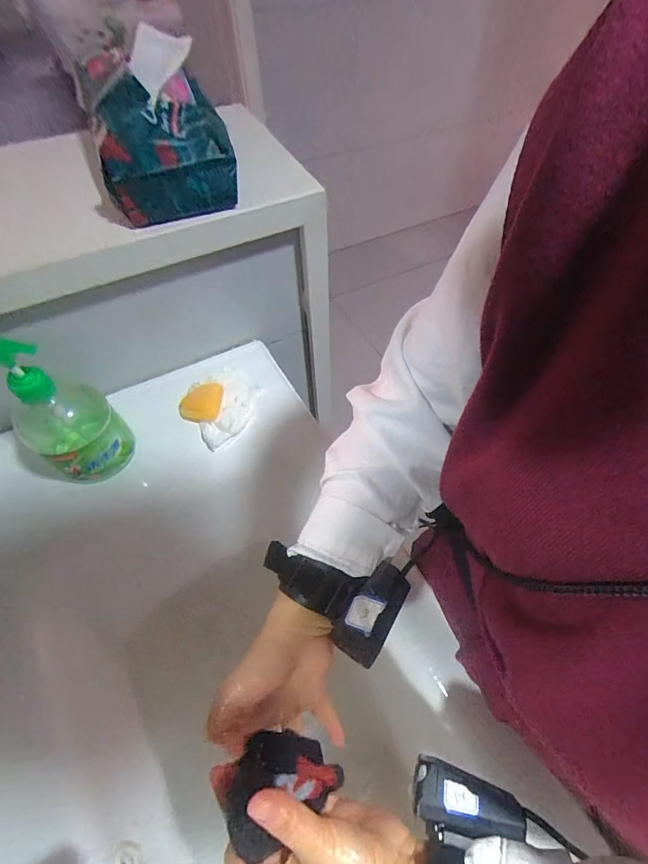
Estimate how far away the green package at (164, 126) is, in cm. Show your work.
Opposite edges: (140, 24), (181, 221)
Physical size ≈ 19.5 cm
Apparent size = √((181 − 140)² + (221 − 24)²) = 201 px
Focal length ≈ 390 px
Distance = focal length × physical size / apparent size = 390 × 19.5 / 201 = 37.8 cm
